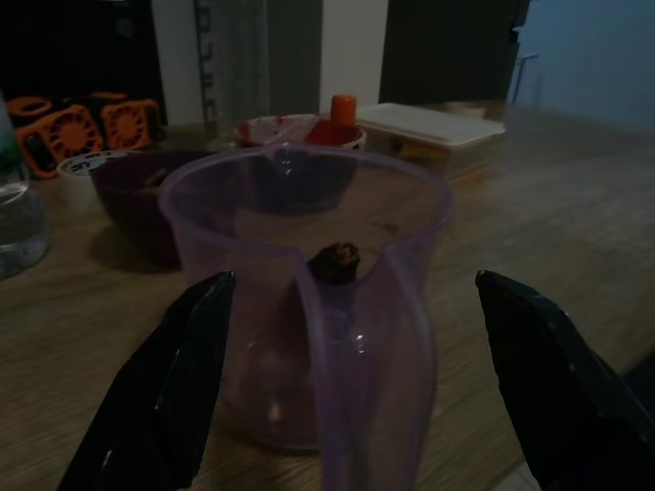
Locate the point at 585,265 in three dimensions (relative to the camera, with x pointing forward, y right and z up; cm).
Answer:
(32.3, 20.2, -1.7)

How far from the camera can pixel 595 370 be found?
68mm

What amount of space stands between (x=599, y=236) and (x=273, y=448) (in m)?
0.346

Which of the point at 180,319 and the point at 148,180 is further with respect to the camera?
the point at 148,180

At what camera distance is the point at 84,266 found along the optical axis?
0.290 m

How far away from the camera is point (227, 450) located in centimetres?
17.0

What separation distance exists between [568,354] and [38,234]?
329 millimetres

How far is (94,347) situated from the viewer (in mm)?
219

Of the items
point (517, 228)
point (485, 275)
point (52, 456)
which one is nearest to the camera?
point (485, 275)

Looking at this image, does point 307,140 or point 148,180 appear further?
point 307,140

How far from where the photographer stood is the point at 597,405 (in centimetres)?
6.3

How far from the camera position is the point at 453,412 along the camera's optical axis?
0.637ft

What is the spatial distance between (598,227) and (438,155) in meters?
0.177

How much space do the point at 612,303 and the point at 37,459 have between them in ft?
1.093

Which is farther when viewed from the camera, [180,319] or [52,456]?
[52,456]

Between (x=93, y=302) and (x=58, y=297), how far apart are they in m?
0.024

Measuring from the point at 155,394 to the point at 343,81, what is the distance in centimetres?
79.0

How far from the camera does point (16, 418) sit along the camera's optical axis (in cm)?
17.7

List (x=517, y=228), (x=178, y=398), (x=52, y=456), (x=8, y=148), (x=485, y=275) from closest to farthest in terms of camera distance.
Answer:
(x=178, y=398), (x=485, y=275), (x=52, y=456), (x=8, y=148), (x=517, y=228)

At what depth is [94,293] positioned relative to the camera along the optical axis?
262 millimetres

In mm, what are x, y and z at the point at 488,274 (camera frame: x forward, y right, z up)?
(101, 39, -8)

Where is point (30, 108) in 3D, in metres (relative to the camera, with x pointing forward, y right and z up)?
(0.419, -0.307, 0.138)

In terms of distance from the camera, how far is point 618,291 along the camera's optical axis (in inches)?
11.53
